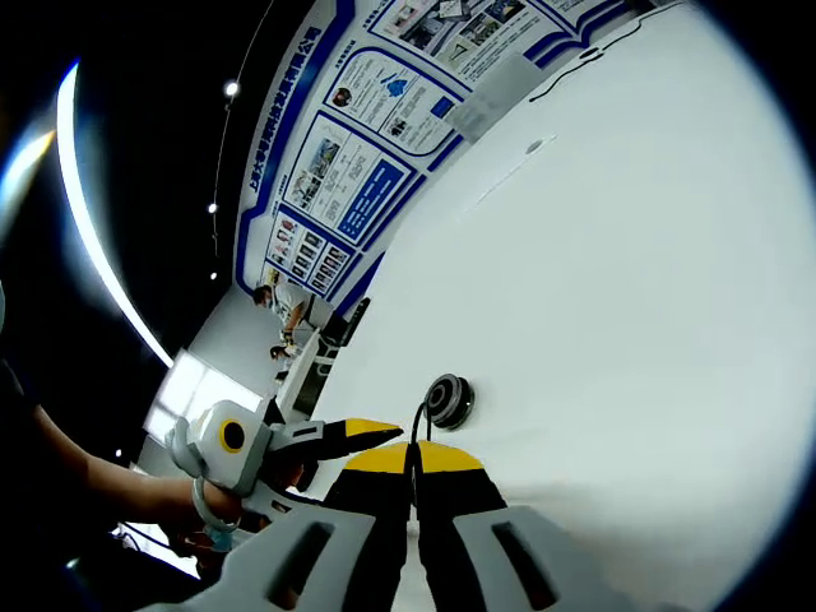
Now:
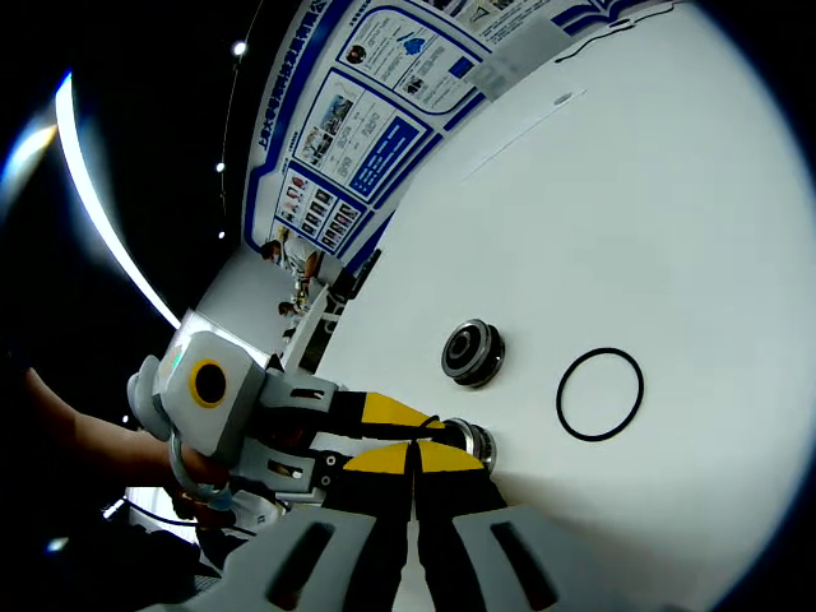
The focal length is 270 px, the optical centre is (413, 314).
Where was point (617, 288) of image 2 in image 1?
[564, 343]
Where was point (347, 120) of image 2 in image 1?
[334, 163]
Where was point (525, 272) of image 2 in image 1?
[492, 328]
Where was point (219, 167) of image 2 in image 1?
[212, 208]
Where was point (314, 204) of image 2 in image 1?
[303, 247]
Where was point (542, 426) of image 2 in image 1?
[502, 457]
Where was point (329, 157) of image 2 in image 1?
[318, 200]
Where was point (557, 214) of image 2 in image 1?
[520, 274]
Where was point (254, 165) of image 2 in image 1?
[245, 207]
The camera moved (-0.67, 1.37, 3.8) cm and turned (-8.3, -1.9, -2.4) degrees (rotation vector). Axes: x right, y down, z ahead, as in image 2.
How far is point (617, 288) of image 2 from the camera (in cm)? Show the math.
Same point in image 1: (564, 343)
Lens distortion: too large to triangulate
Depth by eye ≈ 10.9 cm
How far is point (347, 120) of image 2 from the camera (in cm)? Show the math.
Same point in image 1: (334, 163)
Lens distortion: too large to triangulate
Depth by eye ≈ 191.2 cm
